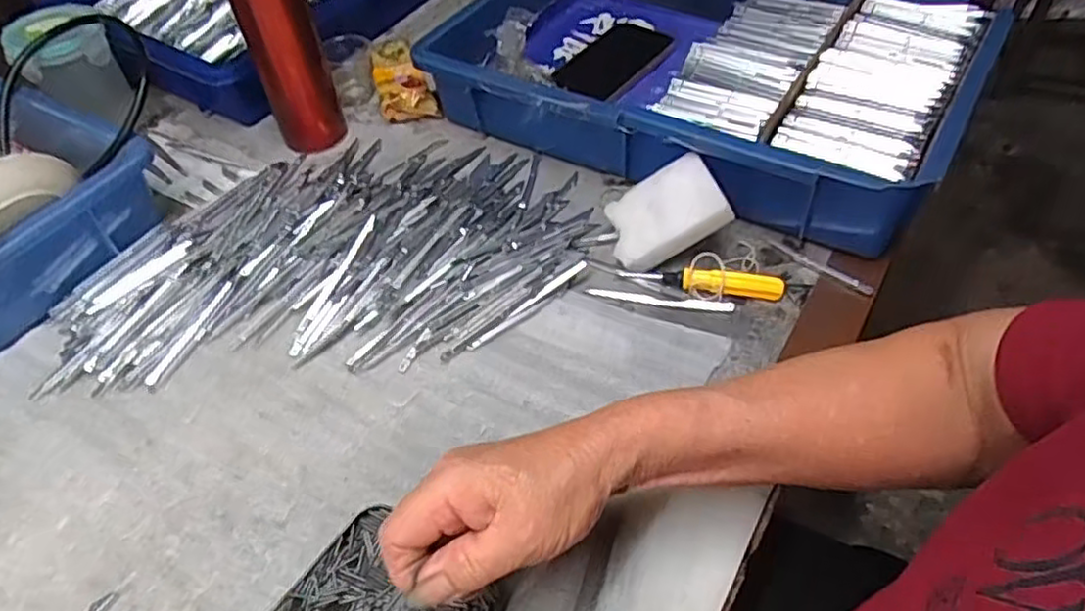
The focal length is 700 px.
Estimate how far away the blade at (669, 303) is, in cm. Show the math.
Edge pixels: (585, 293), (735, 308)
Actual size across the line of sight ≈ 10.8 cm
Size in pixels = √((735 - 585)² + (308 - 293)²) = 151 px
Distance = focal length × actual size / size in pixels = 700 × 10.8 / 151 = 50.1 cm
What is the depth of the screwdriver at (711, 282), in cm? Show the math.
Edge pixels: (617, 270), (787, 290)
Actual size across the line of sight ≈ 12.4 cm
Size in pixels = √((787 - 617)² + (290 - 270)²) = 171 px
Distance = focal length × actual size / size in pixels = 700 × 12.4 / 171 = 50.8 cm
